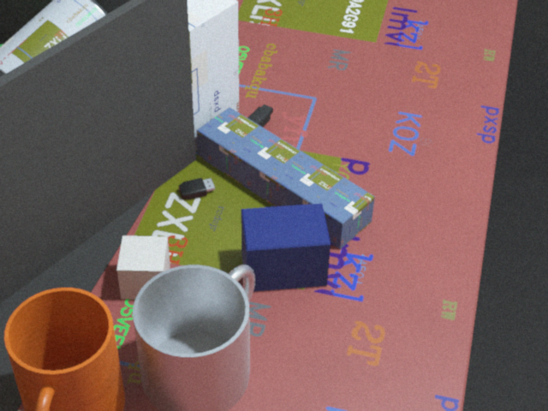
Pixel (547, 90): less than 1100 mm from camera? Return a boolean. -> false
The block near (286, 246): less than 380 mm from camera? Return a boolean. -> false
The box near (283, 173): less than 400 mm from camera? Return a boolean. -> false
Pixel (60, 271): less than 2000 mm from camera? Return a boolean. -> true
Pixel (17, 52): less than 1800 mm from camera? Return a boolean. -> true
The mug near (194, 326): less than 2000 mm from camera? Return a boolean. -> true
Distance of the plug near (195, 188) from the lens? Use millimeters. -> 991 mm
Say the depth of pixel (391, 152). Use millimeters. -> 1046 mm
